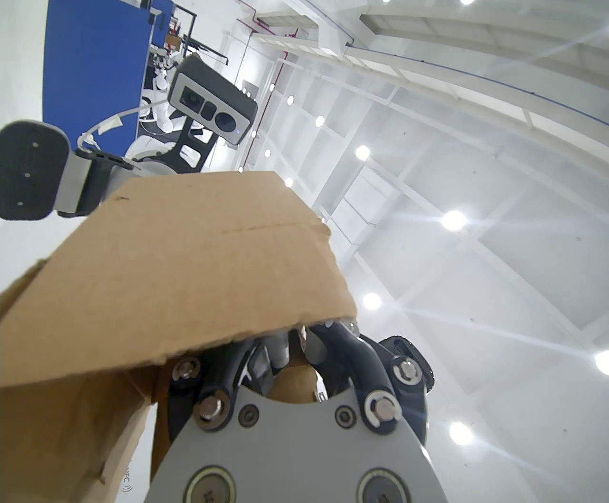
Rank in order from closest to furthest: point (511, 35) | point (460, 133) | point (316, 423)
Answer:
point (316, 423), point (511, 35), point (460, 133)

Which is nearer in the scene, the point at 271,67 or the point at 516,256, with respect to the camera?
the point at 516,256

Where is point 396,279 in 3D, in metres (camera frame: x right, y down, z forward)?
(2.530, 0.552, 5.732)

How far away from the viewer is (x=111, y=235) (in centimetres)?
7.0

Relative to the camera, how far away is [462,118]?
183.07 inches

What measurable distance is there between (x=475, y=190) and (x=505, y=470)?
17.293ft

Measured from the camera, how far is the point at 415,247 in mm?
5455

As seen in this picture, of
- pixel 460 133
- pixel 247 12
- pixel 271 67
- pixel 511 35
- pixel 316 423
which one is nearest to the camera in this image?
pixel 316 423

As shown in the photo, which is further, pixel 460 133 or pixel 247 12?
pixel 247 12

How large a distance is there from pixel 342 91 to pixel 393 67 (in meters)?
2.221

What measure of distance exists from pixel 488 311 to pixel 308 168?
21.712 feet

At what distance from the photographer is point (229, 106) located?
0.179 meters

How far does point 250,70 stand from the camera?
8.064 m

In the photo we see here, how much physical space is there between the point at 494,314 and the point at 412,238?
2.263 metres

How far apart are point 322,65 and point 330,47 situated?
1.356m

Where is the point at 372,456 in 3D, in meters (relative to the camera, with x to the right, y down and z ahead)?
(0.018, 0.047, 0.052)

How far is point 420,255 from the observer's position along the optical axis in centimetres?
533.8

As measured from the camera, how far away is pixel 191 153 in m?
0.249

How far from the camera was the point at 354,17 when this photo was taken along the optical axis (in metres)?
5.426

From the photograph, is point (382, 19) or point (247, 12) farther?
point (247, 12)

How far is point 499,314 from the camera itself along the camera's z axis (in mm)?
4078

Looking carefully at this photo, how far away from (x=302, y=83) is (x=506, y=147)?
22.420 feet

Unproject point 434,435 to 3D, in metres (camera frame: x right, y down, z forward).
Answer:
(2.868, 3.672, 4.469)
